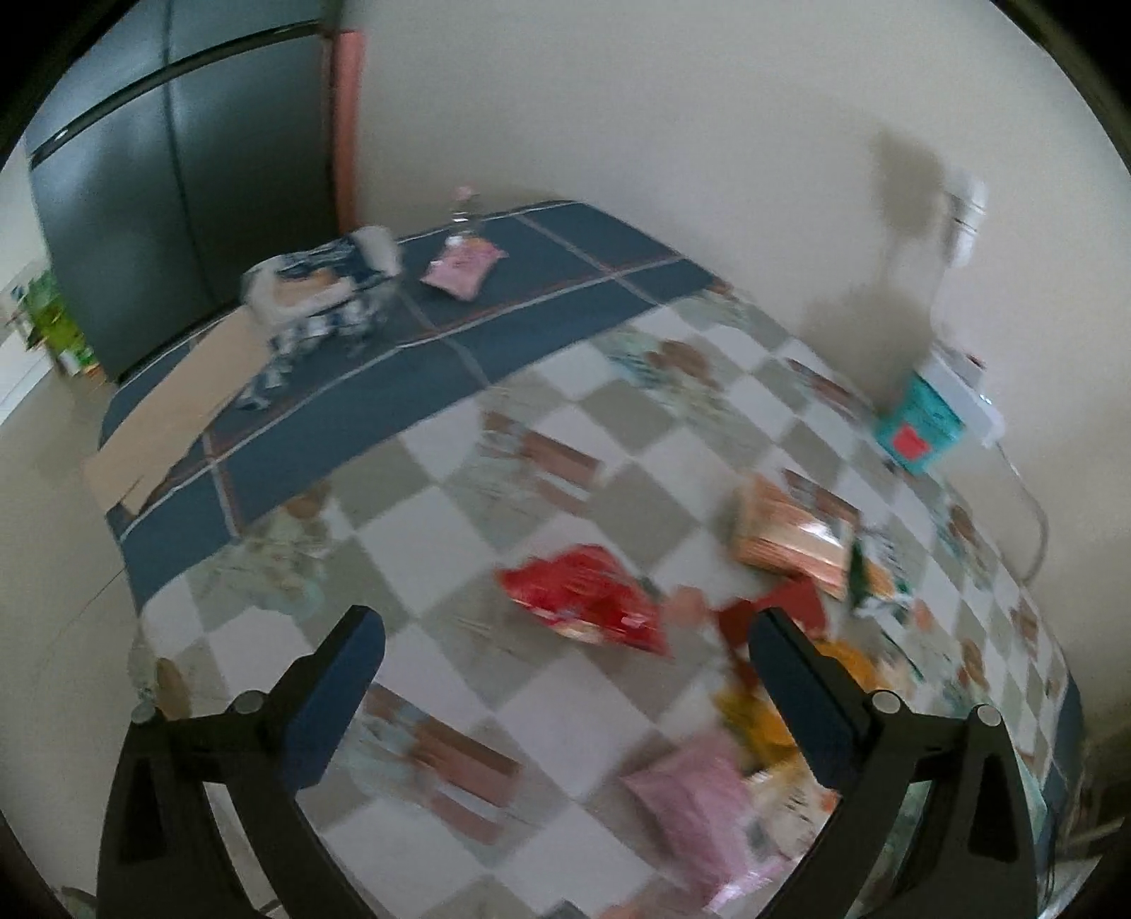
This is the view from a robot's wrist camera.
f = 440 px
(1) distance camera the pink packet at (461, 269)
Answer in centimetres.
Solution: Around 36.1 centimetres.
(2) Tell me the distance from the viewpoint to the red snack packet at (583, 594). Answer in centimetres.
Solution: Around 19.0 centimetres.
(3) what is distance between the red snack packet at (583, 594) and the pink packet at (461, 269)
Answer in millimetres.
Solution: Around 320 millimetres.
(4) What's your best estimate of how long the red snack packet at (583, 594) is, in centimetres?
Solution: Around 7.6 centimetres.
